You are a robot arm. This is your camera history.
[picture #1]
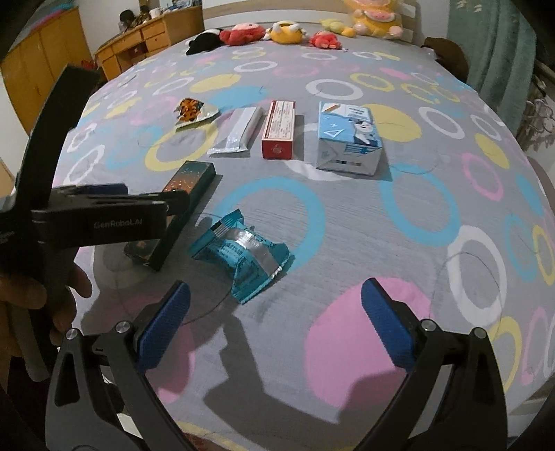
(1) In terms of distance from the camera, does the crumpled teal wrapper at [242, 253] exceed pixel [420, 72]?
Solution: no
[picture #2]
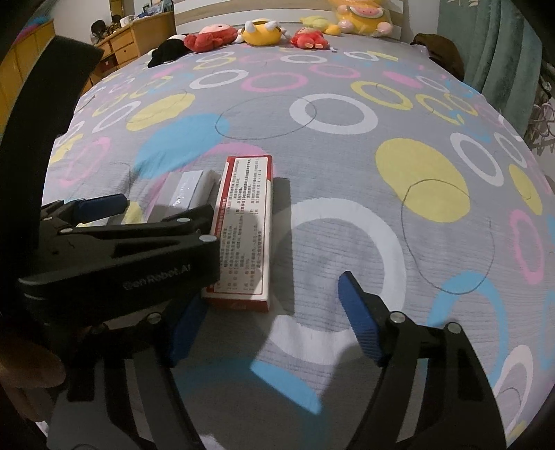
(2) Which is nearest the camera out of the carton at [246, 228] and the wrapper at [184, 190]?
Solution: the carton
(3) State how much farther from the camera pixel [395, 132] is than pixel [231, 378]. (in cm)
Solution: 11.0 cm
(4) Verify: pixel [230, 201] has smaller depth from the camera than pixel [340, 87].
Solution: yes
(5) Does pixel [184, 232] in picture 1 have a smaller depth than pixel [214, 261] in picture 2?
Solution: no
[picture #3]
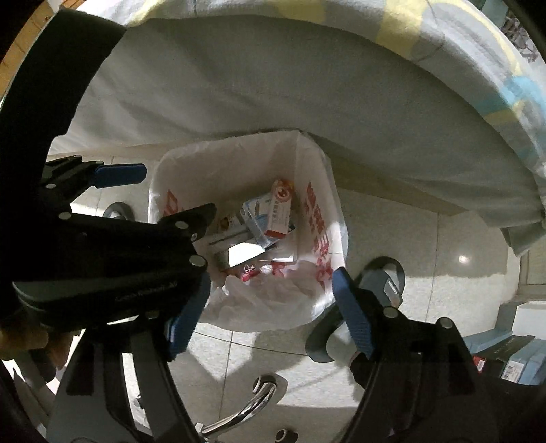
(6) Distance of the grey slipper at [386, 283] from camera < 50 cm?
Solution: yes
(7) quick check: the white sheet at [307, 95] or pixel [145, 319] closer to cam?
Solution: pixel [145, 319]
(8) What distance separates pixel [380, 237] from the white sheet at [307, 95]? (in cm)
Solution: 40.1 cm
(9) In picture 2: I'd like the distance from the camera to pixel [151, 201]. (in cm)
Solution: 15.5 cm
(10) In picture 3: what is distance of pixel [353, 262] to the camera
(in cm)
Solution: 43.5 cm
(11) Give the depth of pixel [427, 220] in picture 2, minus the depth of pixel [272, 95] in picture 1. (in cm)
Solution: -17.7 cm
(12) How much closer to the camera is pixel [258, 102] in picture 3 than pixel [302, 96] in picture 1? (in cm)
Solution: 13.7 cm
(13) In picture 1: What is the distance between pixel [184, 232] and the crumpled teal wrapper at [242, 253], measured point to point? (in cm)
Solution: 7.4 cm
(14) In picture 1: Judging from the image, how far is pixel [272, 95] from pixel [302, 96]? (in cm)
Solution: 5.1 cm
